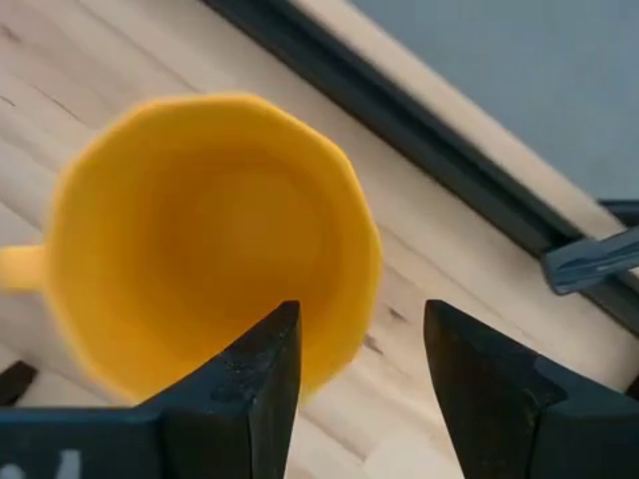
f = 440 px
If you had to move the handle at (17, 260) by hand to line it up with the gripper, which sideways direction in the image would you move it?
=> right
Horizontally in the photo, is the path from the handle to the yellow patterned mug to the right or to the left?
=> right
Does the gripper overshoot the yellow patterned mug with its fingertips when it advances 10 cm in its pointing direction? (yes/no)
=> yes
